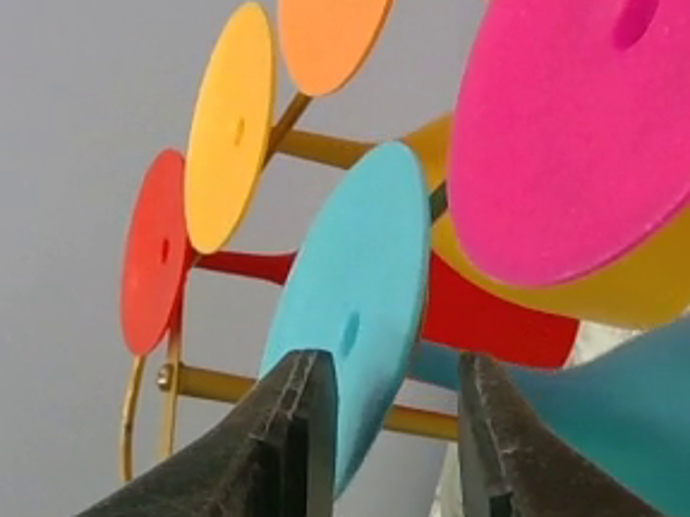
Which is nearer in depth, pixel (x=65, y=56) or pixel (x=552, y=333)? Pixel (x=552, y=333)
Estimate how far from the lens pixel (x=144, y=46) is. About 75.1cm
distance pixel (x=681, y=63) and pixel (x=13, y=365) About 70.5cm
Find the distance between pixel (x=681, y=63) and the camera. About 10.1cm
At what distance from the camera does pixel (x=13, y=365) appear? About 73.6cm
